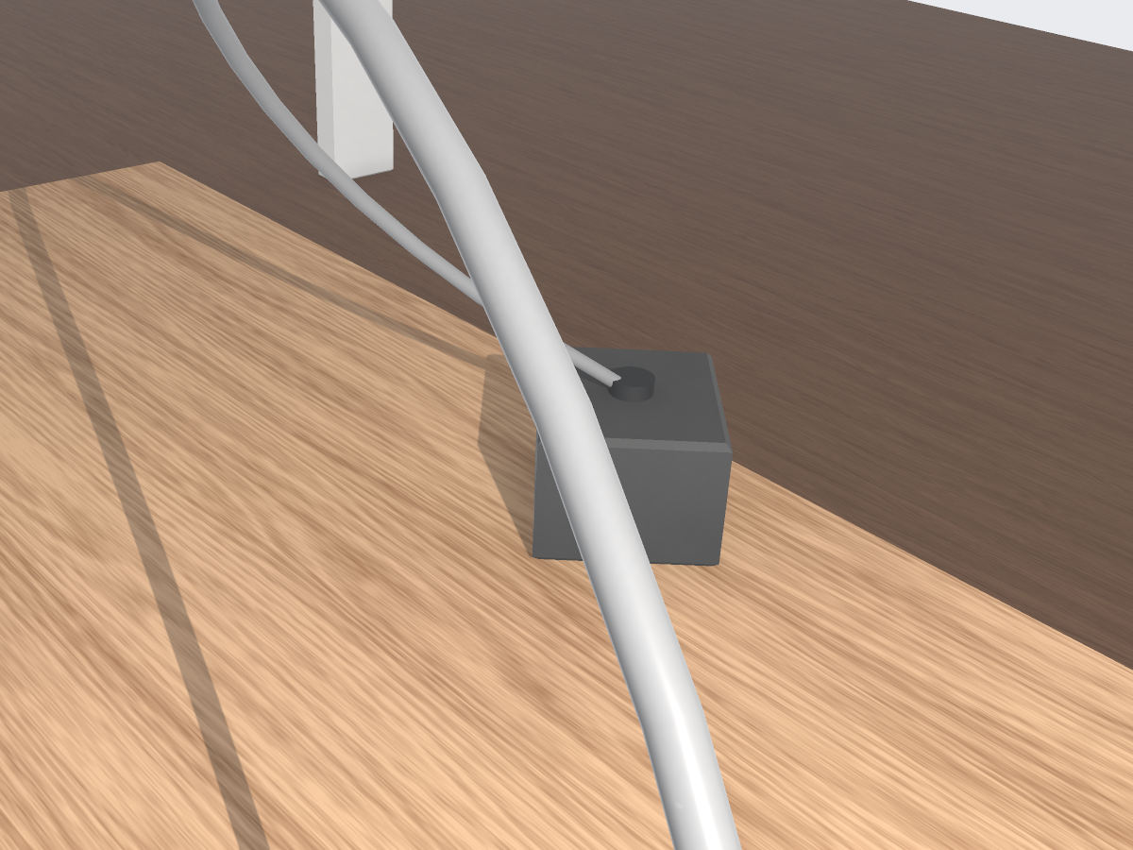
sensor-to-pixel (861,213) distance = 3.0 meters
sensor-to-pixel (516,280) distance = 0.1 meters
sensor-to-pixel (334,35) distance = 2.8 meters
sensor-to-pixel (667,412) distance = 0.4 meters
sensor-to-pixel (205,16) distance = 0.3 meters
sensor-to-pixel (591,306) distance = 2.5 meters
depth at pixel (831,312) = 2.5 meters
